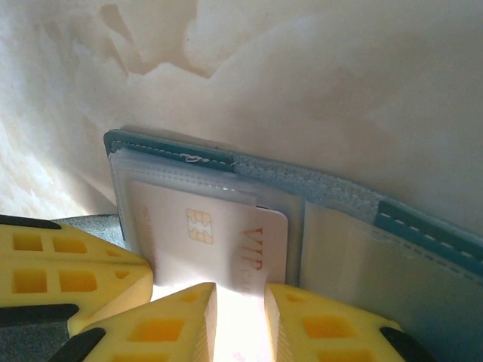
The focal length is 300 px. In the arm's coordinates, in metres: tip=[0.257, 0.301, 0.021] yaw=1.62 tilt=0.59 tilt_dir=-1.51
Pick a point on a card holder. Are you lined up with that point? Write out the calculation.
Card holder: at (363, 249)
Where the gripper would land: (245, 294)
Gap right in the picture ≈ 0.030 m
Gap up in the picture ≈ 0.029 m
Picture right, in the arm's axes = (cos(yaw), sin(yaw)) = (cos(1.62), sin(1.62)) = (-0.049, 0.999)
Picture up, in the arm's axes = (-sin(yaw), cos(yaw)) = (-0.999, -0.049)
Move = gap right * picture right + gap up * picture up = 0.030 * (-0.049, 0.999) + 0.029 * (-0.999, -0.049) = (-0.030, 0.029) m
New position = tip + move = (0.257, 0.301) + (-0.030, 0.029) = (0.227, 0.330) m
Length of the move = sqrt((-0.030)^2 + 0.029^2) = 0.042 m
Lined up (within 0.02 m)? 0.042 >= 0.02, so no
